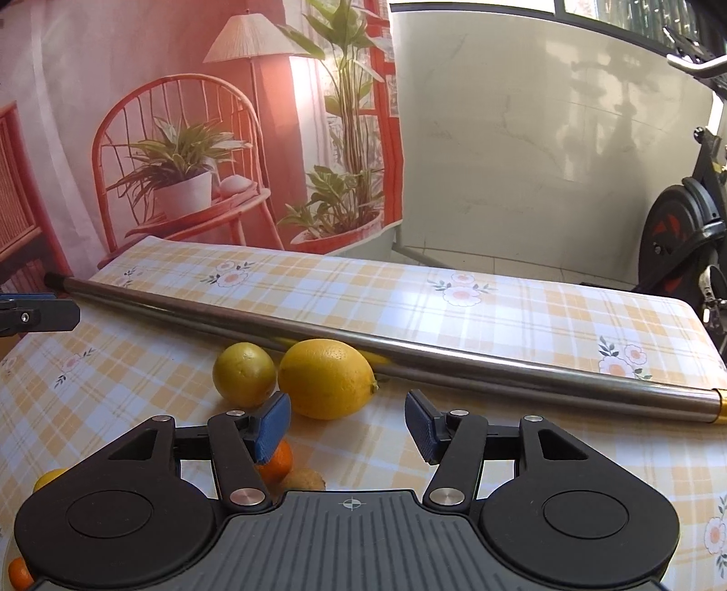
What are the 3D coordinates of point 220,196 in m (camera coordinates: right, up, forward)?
(-0.302, 0.283, 0.715)

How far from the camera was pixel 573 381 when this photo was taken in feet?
0.629

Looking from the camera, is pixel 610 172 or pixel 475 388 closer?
pixel 475 388

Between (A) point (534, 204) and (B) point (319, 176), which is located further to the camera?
(A) point (534, 204)

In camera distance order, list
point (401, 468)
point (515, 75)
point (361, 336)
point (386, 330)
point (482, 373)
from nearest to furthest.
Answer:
point (401, 468), point (482, 373), point (361, 336), point (386, 330), point (515, 75)

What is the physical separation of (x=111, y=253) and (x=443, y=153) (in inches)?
42.49

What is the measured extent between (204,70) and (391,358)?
727 mm

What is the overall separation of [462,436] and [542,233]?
4.307 feet

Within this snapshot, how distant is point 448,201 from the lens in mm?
1188

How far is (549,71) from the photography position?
758mm

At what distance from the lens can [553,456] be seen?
2.76 inches

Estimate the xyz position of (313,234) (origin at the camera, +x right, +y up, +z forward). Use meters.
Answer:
(-0.106, 0.241, 0.953)

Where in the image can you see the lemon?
(326,378)

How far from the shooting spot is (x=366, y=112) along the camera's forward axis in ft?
2.822

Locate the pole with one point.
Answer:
(409, 352)

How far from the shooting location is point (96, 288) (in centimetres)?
37.7

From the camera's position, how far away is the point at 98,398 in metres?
0.253

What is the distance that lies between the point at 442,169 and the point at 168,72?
95.2 centimetres

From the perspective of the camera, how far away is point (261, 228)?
833mm
